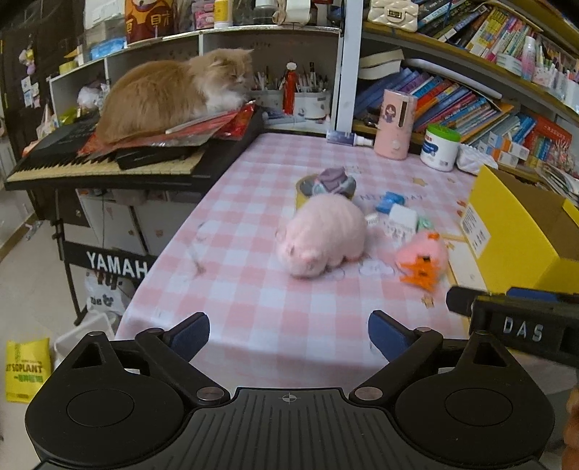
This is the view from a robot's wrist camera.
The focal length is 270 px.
point 372,221 z-depth:
37.2cm.
point 304,248 vs point 343,64 closest:
Point 304,248.
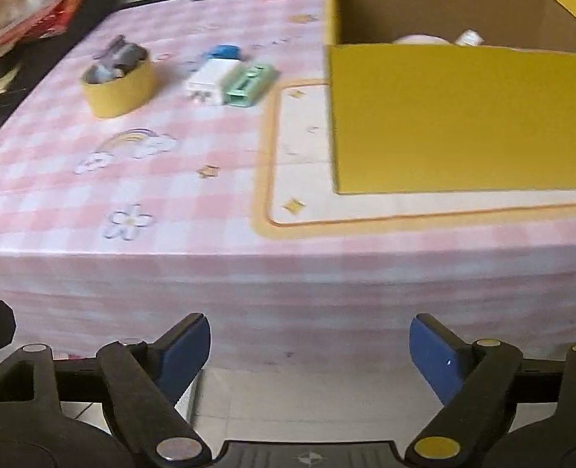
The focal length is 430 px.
point 141,147 z-depth:
37.9cm.
point 526,16 vs point 470,403 closest:
Point 470,403.
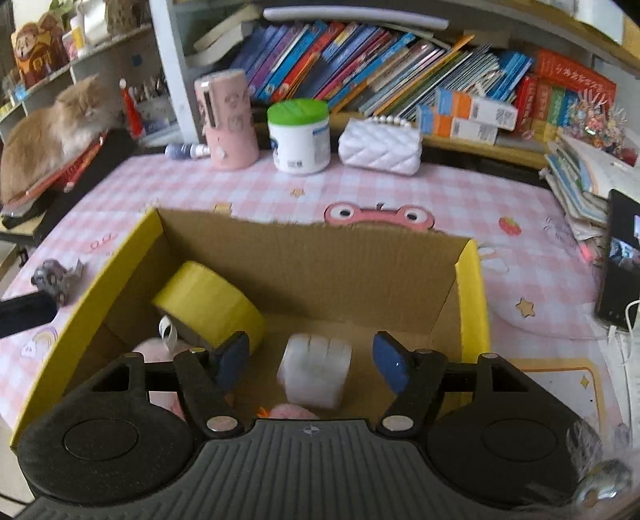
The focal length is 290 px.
point 524,225 z-depth:
33.3cm.
point 520,142 vs point 521,387 closest:
Point 521,387.
